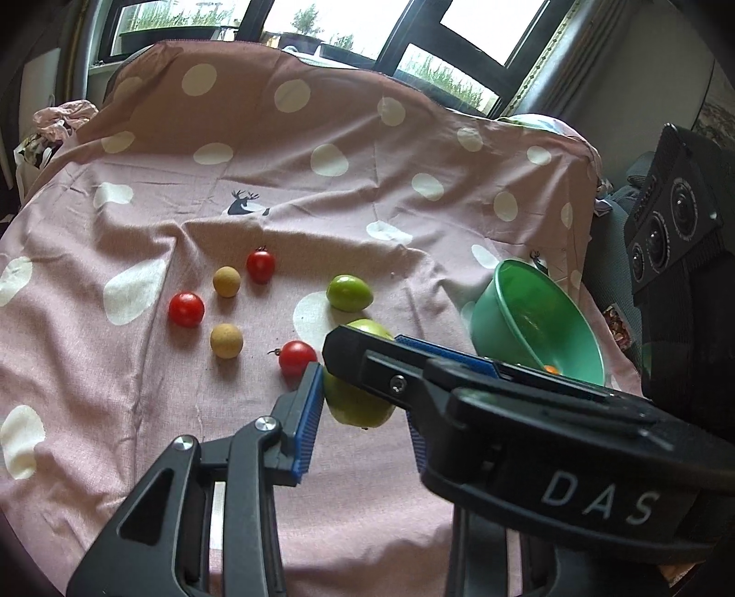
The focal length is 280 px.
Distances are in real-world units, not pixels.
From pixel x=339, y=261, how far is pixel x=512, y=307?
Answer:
They're about 10.1 inches apart.
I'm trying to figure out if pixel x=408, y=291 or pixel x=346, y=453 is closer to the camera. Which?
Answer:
It's pixel x=346, y=453.
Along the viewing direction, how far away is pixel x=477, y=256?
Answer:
It's about 17.8 inches away.
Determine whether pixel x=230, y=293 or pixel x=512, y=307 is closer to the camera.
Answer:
Going with pixel x=230, y=293.
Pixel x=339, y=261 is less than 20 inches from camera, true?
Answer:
Yep
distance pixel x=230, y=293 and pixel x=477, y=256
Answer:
Somewhere around 15.3 inches.
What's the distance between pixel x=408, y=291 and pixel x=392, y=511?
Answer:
Approximately 8.5 inches.
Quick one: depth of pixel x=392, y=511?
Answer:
Roughly 6.2 inches from the viewpoint.
